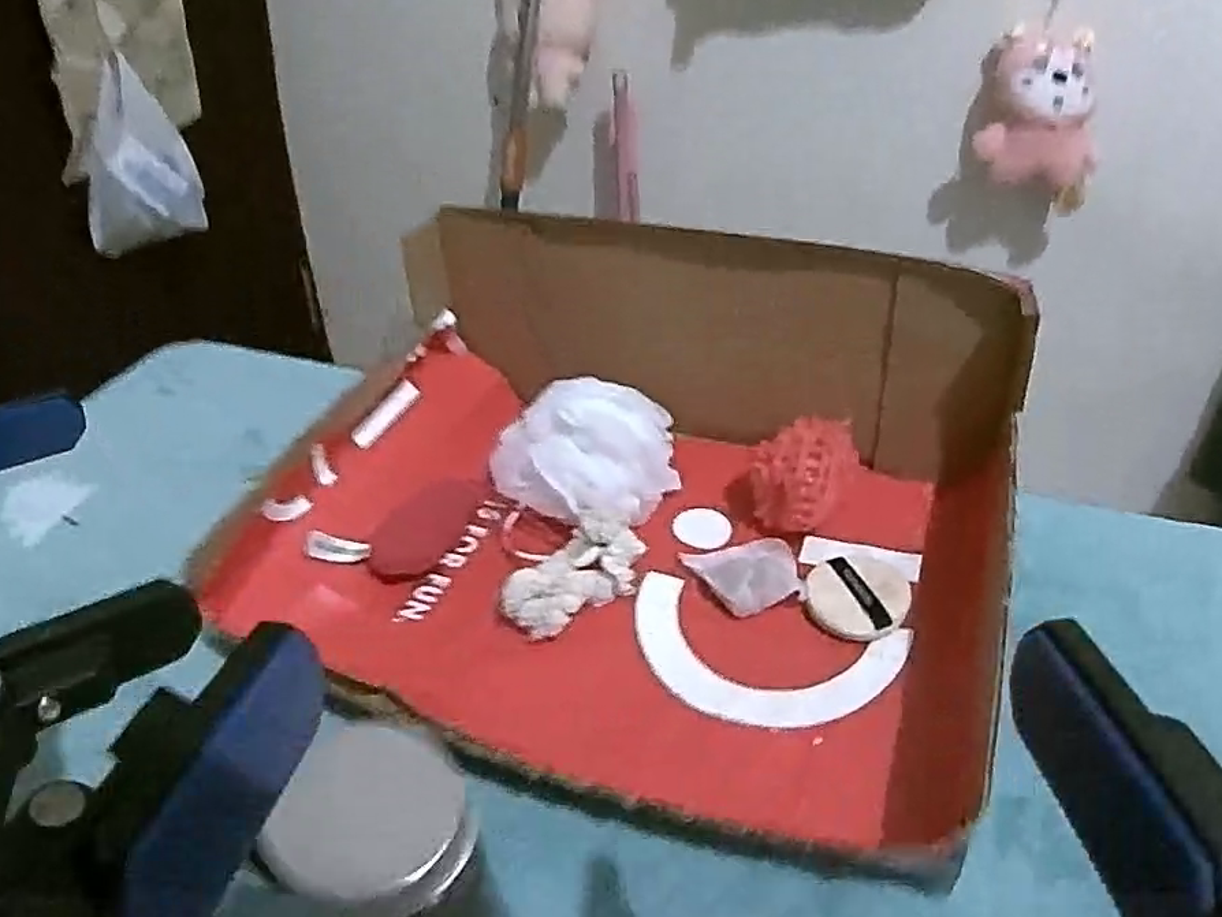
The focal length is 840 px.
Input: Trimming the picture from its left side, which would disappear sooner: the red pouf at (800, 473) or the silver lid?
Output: the silver lid
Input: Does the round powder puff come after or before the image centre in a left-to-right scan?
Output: after
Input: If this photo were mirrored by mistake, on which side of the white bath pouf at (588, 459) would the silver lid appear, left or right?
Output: right
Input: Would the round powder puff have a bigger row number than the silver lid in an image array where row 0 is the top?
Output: no
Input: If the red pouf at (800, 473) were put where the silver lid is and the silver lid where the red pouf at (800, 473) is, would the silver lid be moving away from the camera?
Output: yes
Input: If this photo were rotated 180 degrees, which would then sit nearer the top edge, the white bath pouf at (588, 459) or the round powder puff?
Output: the round powder puff
